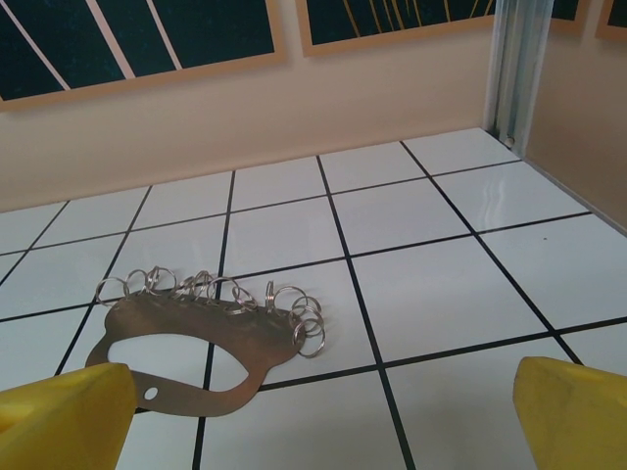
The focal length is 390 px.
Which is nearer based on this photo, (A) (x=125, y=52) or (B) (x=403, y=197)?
(B) (x=403, y=197)

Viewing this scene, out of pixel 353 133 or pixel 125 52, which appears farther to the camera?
pixel 353 133

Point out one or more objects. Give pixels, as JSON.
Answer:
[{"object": "keyring", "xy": [196, 338]}]

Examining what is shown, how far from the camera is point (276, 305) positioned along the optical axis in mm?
265

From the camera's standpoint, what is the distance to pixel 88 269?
0.33 meters

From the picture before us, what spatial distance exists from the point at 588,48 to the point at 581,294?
0.26 meters

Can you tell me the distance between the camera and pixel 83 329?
0.896 feet

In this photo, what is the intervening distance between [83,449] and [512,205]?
33.2cm

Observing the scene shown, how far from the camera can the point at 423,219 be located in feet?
1.06

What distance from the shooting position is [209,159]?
491 millimetres

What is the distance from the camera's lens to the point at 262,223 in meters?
0.35

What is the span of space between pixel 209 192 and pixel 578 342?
0.35 metres

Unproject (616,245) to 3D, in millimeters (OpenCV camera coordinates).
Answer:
(210, 4, 265)

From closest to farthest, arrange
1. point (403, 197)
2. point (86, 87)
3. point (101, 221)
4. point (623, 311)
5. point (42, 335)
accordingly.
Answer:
point (623, 311)
point (42, 335)
point (403, 197)
point (101, 221)
point (86, 87)

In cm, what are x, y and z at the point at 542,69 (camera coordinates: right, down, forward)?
(25.4, -18.9, 42.5)

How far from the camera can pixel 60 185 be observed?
19.27 inches

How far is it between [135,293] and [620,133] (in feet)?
1.41

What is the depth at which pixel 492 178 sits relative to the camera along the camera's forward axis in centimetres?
35.9
